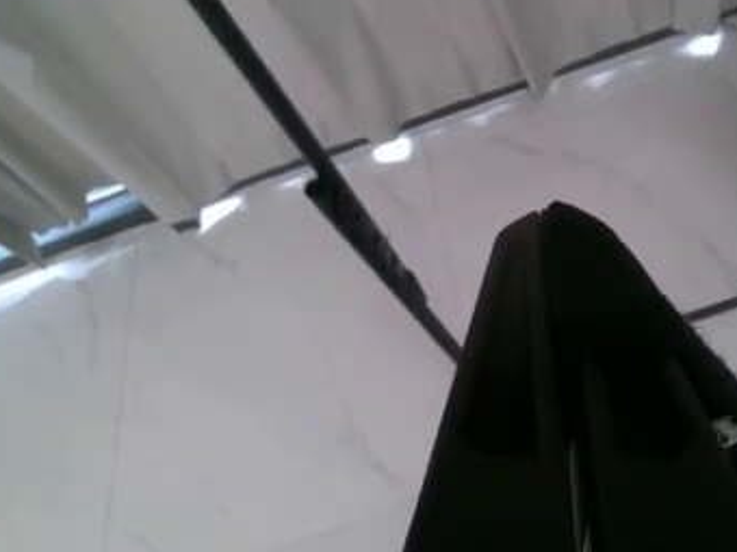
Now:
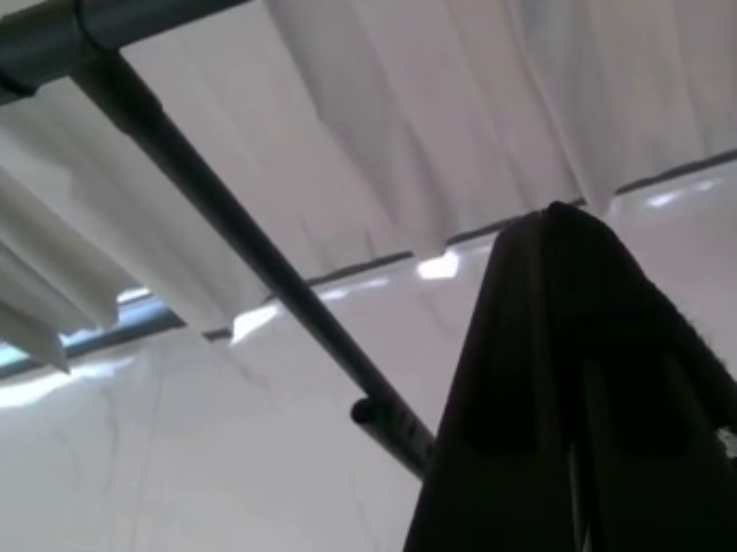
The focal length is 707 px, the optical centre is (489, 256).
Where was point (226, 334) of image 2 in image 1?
[194, 224]
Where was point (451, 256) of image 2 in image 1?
[404, 141]
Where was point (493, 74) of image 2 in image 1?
out of view
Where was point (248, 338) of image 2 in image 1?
[215, 228]
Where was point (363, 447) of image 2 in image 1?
[329, 312]
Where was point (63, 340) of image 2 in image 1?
[37, 239]
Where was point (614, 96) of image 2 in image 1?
out of view
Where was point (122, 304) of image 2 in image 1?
[92, 203]
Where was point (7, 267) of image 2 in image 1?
out of view
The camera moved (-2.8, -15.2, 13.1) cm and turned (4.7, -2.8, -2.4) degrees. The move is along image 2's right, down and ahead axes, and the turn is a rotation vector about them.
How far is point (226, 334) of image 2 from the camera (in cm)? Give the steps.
Same point in image 1: (194, 224)
Lens distortion: small
With the camera's turn undone = (194, 224) rotated by (-4.7, 2.8, 2.4) degrees = (234, 271)
Parallax in y = 271 - 334 = -63 px
Pixels from centre = 271 - 256 = 15 px
Depth = (focal length * move down - pixels from centre * move ahead) / parallax = (707 * (-15.2) - 15 * 13.1) / (-63) = (-10746.4 - 196.5) / (-63) = -10942.9 / (-63) = 173.7 cm
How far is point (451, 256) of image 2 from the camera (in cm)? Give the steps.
Same point in image 1: (404, 141)
Lens distortion: small
With the camera's turn undone = (404, 141) rotated by (-4.7, 2.8, 2.4) degrees = (443, 198)
Parallax in y = 198 - 256 = -58 px
Pixels from centre = 198 - 256 = -58 px
Depth = (focal length * move down - pixels from centre * move ahead) / parallax = (707 * (-15.2) - (-58) * 13.1) / (-58) = (-10746.4 - (-759.8)) / (-58) = -9986.6 / (-58) = 172.2 cm
